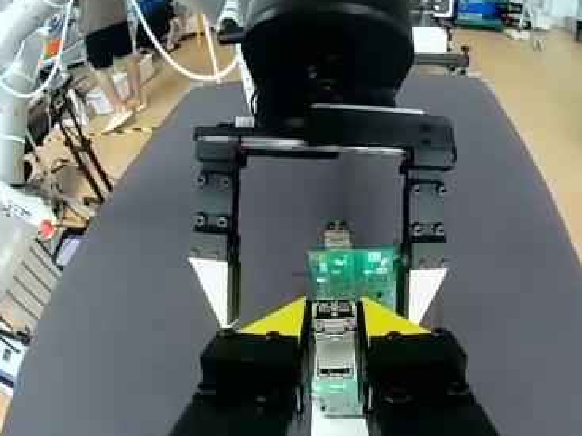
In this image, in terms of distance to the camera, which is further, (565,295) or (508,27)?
(508,27)

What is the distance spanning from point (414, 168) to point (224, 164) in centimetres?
9.6

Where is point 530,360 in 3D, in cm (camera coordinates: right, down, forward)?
(20.9, 14.0, 22.8)

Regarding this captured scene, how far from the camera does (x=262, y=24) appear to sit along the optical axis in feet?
0.319

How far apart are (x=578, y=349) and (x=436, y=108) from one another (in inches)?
17.78

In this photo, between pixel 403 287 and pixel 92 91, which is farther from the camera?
pixel 92 91

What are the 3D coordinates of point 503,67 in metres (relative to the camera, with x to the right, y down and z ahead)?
(1.697, -1.211, 2.114)

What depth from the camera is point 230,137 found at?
16.7cm

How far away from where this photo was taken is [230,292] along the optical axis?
0.167m

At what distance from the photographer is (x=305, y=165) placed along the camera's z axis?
0.479m

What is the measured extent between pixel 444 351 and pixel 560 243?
0.346 meters

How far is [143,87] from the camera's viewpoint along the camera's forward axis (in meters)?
2.969

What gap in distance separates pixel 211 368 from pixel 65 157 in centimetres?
286.8

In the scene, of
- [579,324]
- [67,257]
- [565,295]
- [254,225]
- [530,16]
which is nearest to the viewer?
[579,324]

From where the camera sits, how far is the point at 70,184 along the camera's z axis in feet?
6.512

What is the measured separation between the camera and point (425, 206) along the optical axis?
15.4 centimetres

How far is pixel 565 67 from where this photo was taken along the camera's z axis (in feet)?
6.617

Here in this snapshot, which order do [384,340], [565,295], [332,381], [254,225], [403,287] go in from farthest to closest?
[254,225], [565,295], [403,287], [332,381], [384,340]

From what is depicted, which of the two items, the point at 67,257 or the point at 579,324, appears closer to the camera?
the point at 579,324

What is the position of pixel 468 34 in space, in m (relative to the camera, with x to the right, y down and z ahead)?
(1.780, -1.888, 2.707)

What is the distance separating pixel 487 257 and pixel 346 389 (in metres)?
0.251

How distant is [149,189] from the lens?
0.509m

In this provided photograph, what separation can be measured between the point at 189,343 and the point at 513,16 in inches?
164.49
